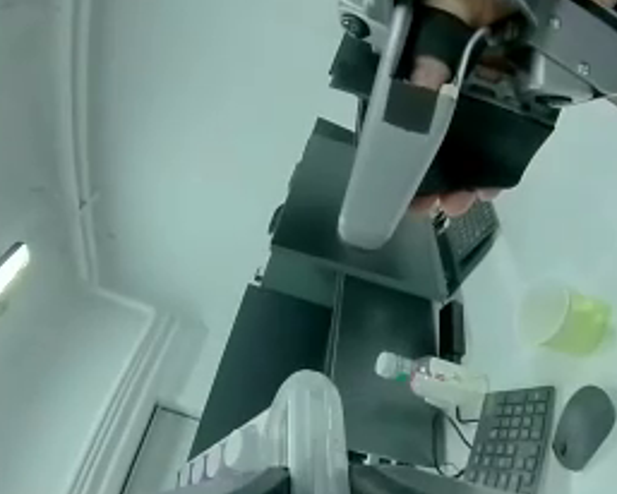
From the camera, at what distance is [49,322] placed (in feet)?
9.886

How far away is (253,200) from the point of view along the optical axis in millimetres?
2871

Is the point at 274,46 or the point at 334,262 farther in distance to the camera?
the point at 274,46

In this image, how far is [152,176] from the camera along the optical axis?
284.9 centimetres

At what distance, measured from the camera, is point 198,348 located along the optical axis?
12.186 ft

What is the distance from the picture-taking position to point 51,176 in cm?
282.6

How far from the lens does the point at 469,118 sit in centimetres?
17.1

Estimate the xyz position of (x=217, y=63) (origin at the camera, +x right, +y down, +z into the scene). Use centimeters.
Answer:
(-60.7, -124.2, 231.1)

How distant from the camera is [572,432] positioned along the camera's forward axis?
0.341m

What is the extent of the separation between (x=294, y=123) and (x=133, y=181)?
1454 millimetres

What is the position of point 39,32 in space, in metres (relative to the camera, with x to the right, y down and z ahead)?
(-1.964, -1.638, 2.170)

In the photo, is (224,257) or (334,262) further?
(224,257)

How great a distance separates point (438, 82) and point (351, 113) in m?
2.425

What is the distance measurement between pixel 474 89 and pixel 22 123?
11.021ft

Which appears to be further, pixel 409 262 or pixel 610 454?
pixel 409 262

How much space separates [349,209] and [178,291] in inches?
144.57

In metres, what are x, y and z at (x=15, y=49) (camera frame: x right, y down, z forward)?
(-2.084, -1.480, 2.075)

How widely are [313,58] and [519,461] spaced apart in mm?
2382

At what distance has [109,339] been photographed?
10.220 ft

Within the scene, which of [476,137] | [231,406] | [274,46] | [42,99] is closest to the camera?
[476,137]

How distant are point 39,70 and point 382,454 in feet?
10.727

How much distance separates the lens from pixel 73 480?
6.874 feet

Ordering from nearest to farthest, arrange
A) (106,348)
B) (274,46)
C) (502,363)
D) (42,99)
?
(502,363) → (274,46) → (42,99) → (106,348)
